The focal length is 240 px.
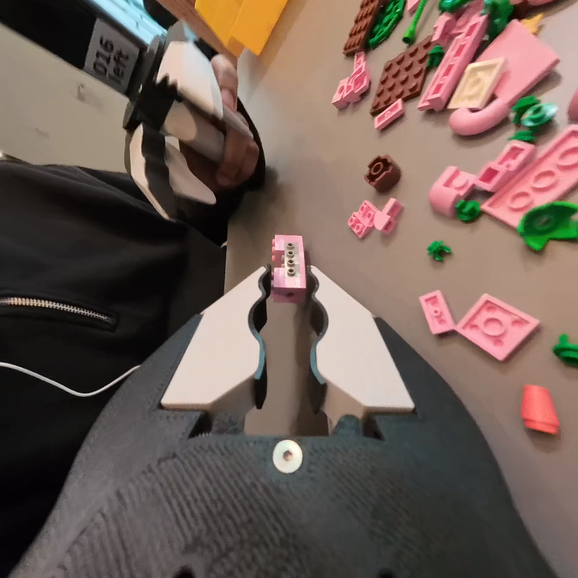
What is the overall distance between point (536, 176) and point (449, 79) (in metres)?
0.062

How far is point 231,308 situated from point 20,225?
30.2cm

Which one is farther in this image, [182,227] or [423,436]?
[182,227]

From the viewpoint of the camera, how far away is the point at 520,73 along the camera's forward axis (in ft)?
0.301

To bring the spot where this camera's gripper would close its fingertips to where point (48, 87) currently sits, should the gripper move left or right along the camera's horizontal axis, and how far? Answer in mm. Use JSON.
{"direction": "left", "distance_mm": 2670}

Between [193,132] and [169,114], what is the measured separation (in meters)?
0.022

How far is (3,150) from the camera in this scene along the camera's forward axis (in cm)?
288.3

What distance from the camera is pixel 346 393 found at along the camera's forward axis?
0.066m

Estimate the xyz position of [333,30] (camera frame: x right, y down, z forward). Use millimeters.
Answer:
(41, -239, 224)

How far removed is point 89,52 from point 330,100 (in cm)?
18.4

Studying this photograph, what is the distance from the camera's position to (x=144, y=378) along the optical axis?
2.74 inches

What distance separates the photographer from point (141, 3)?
358.2 centimetres

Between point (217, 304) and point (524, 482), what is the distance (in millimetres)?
114

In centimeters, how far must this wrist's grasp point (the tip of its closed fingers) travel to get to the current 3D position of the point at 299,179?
9.9

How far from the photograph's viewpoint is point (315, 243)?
0.173 m

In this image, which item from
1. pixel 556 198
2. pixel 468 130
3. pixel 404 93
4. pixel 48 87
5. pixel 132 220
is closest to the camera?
pixel 556 198

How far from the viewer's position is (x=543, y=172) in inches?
3.17

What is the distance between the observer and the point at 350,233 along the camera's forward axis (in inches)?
5.85

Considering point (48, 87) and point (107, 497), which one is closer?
point (107, 497)

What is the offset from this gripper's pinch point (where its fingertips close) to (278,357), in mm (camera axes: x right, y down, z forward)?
(-8, 65, 24)

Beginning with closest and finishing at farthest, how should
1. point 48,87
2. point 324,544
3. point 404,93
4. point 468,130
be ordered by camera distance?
point 324,544
point 468,130
point 404,93
point 48,87

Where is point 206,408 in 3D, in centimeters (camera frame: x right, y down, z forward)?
(-2.1, 3.1, 6.3)

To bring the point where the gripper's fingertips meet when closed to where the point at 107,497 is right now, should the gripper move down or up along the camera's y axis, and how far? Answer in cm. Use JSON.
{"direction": "down", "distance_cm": 5.3}

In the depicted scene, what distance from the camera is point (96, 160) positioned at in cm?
318.7

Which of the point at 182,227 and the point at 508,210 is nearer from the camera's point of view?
the point at 508,210

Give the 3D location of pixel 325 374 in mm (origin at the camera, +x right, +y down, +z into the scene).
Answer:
(11, 25, 71)

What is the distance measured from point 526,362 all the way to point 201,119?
25.1cm
